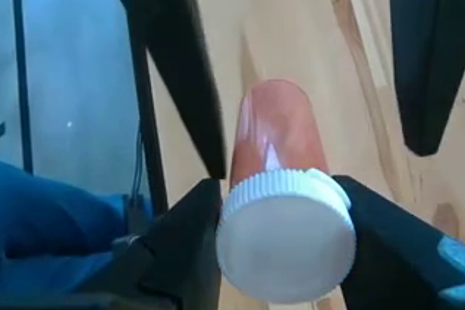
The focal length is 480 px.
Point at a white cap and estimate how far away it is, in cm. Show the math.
Pixel: (286, 234)
Edge pixels: (286, 169), (286, 303)
Apparent span = 303 - 169 = 134 px
True span ≈ 2.5 cm
Depth = focal length · true span / apparent span = 480 · 2.5 / 134 = 9.0 cm
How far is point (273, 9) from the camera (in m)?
0.427
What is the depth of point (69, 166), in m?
1.779
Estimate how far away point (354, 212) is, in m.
0.087
